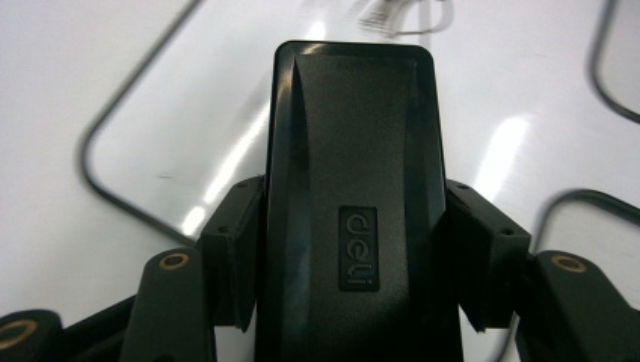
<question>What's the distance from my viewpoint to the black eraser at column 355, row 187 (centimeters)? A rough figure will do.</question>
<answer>Roughly 8 cm from the viewpoint.</answer>
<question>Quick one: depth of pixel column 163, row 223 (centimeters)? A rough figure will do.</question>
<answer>Roughly 11 cm.</answer>
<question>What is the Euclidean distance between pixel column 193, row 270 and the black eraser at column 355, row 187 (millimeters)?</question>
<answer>Best guess: 40 mm.</answer>
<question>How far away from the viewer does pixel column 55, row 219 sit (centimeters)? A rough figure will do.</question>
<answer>Depth: 11 cm.</answer>
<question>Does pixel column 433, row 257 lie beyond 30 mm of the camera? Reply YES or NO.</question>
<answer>YES</answer>
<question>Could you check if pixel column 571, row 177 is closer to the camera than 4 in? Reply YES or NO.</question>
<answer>NO</answer>
